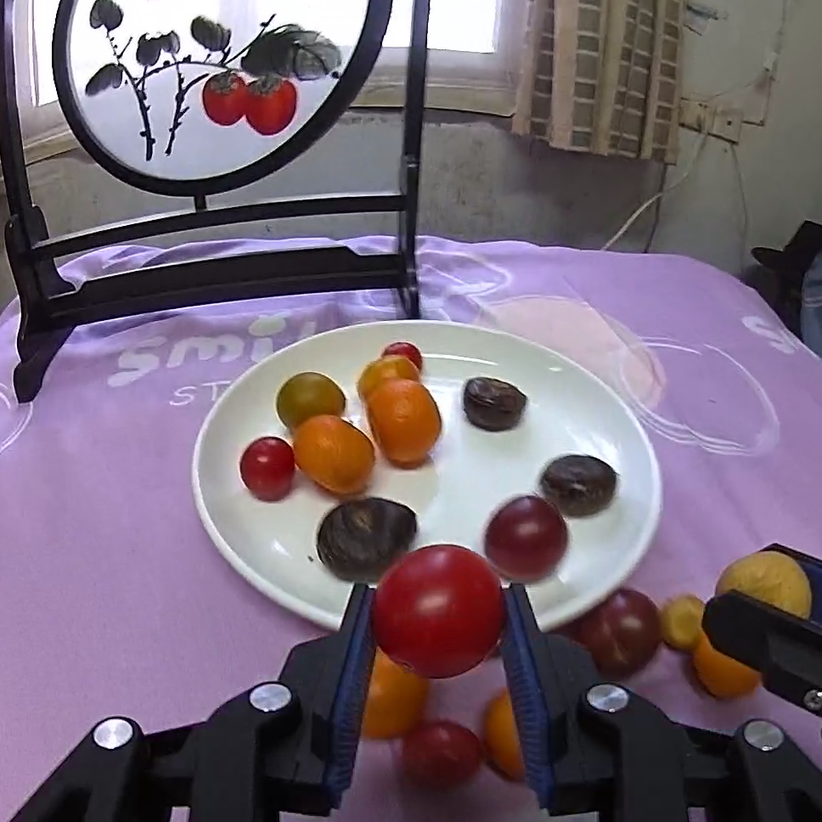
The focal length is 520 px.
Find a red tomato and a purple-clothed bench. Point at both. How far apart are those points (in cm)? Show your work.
Red tomato: at (438, 611), depth ≈ 10.5 cm
Purple-clothed bench: at (20, 593), depth ≈ 21.3 cm
Difference across the image ≈ 23.0 cm
Depth difference = 21.3 - 10.5 = 10.8 cm
Total distance = sqrt(difference across the image^2 + depth difference^2) = sqrt(23.0^2 + 10.8^2) = 25.4 cm
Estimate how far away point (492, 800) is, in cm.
17.7
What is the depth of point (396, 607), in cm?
10.7
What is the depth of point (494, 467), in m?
0.309
